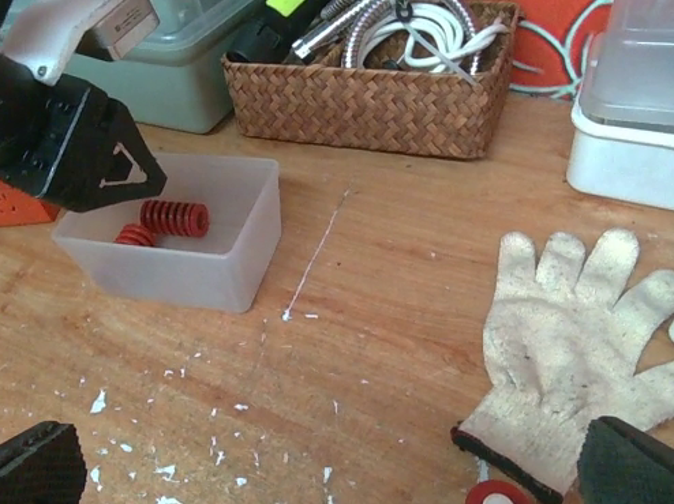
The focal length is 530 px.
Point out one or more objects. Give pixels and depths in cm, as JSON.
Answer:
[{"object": "desk", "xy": [371, 331], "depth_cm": 38.1}, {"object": "work glove", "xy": [569, 341], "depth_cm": 35.1}]

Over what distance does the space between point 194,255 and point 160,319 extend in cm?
8.6

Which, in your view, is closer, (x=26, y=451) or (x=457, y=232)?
(x=26, y=451)

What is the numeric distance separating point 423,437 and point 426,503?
3.9 centimetres

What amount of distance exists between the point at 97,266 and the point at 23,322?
0.091 m

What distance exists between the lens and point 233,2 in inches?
21.11

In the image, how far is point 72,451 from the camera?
0.092 m

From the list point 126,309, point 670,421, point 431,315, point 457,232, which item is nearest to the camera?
point 670,421

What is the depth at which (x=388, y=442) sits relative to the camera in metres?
0.321

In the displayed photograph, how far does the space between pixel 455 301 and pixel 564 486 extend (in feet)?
0.474

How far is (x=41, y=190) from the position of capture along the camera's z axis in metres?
0.265

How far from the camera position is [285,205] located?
0.487 meters

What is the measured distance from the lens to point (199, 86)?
53.1cm

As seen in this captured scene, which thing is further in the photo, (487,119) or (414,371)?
(487,119)

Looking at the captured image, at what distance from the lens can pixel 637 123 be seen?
1.302 ft

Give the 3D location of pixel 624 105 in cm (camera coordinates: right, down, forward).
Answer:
(21.2, -10.8, 39.4)

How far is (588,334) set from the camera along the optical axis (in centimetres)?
35.6

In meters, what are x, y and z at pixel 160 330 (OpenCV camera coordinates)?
(-0.134, 0.059, 0.397)
